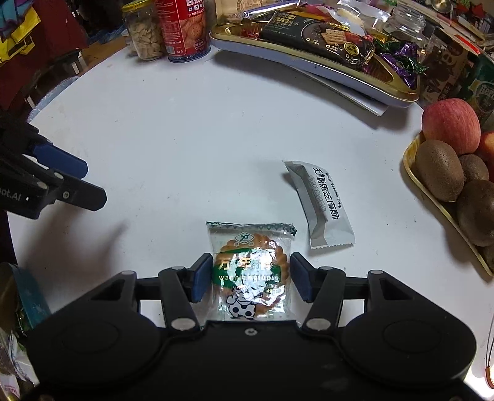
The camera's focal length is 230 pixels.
(1) To place the fruit tray at pixel 409,156 at the white sesame packet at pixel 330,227, which direction across the image would it travel, left or right? Format: JSON
Solution: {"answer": "left"}
(2) On the screen, to get to the fruit tray at pixel 409,156, which vertical direction does the white sesame packet need to take? Format: JSON
Solution: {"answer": "up"}
(3) Does the white sesame packet exceed the width that fits between gripper fingers opened to 1.3 centimeters? Format: JSON
Solution: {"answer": true}
